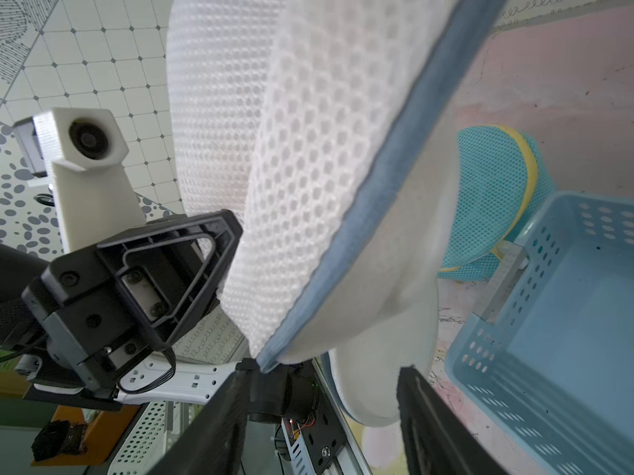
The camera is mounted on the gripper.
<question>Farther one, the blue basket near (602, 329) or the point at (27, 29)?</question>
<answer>The point at (27, 29) is more distant.</answer>
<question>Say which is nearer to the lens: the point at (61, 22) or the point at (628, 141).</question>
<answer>The point at (628, 141), by the look of it.</answer>
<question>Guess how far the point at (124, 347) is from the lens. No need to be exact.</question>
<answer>Its depth is about 150 millimeters.</answer>
